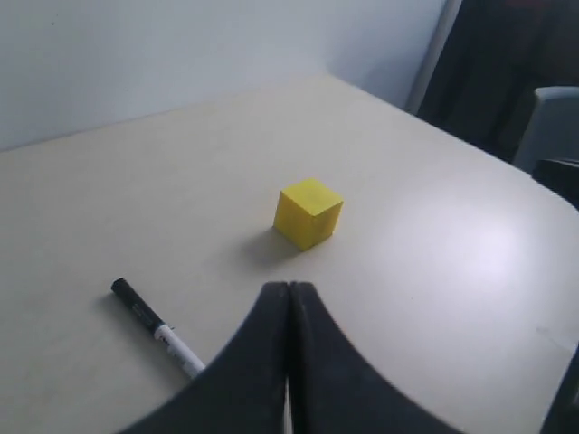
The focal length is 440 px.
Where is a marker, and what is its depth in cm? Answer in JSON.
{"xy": [156, 326], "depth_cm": 42.8}
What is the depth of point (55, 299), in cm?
44.5
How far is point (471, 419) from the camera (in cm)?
41.9
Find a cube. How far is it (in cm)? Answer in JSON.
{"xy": [308, 212], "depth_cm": 53.4}
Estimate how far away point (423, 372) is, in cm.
45.1
